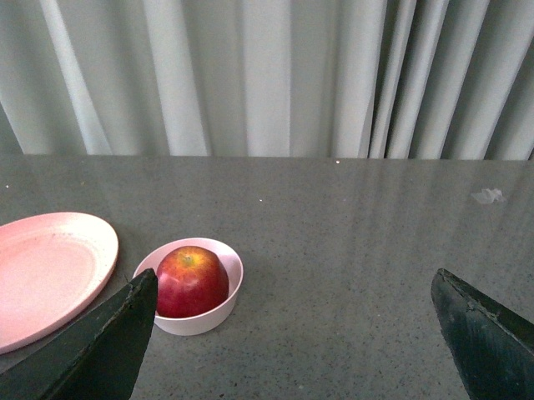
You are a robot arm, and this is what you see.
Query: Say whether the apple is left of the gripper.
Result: Yes.
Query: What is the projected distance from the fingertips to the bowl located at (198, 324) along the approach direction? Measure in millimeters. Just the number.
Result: 147
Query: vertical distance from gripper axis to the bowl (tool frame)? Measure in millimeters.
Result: 197 down
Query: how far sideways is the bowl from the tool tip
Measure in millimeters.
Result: 76 left
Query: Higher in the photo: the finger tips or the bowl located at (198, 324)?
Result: The finger tips.
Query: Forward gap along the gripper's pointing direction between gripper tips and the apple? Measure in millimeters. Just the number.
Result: 171
